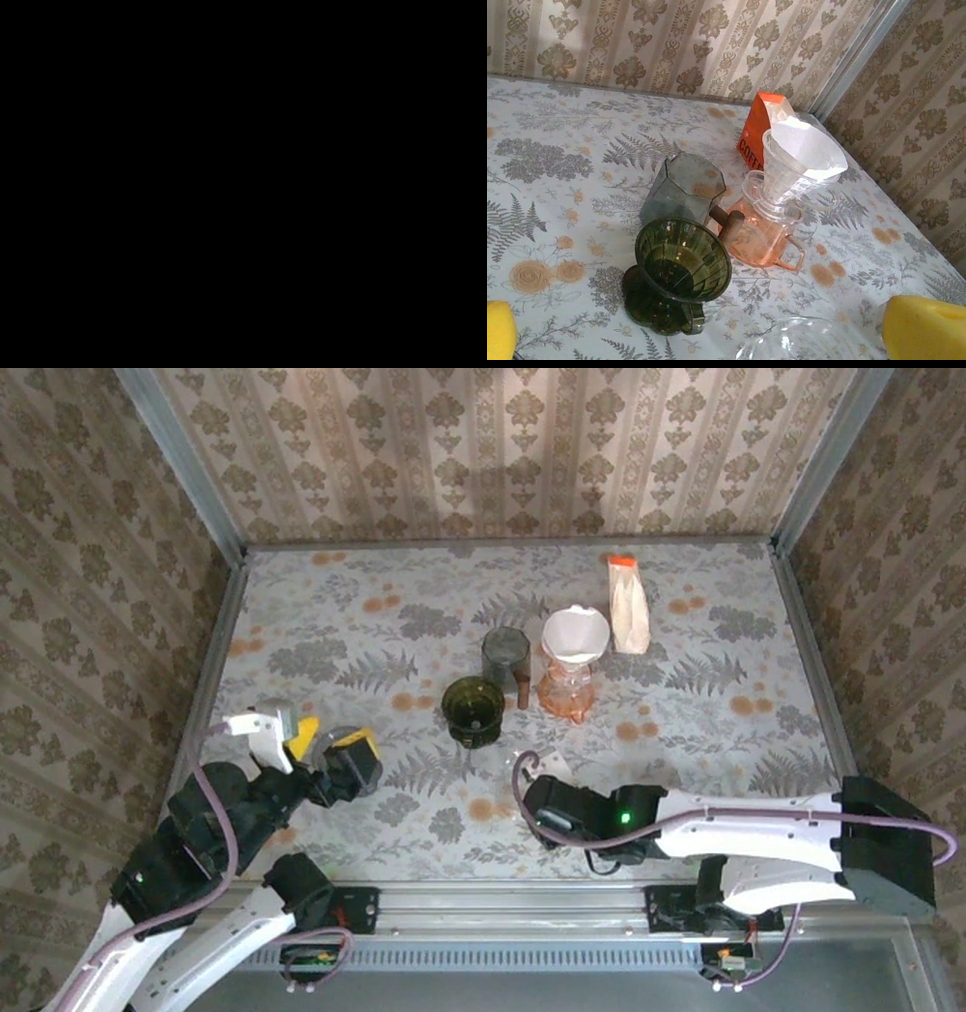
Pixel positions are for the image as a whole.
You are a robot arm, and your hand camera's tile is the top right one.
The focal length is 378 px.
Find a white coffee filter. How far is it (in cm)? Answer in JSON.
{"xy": [806, 152], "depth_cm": 47.4}
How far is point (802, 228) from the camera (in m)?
0.633
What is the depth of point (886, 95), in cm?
90.4
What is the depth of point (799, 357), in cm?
44.8
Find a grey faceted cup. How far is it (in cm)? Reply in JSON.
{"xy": [685, 188], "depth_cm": 44.6}
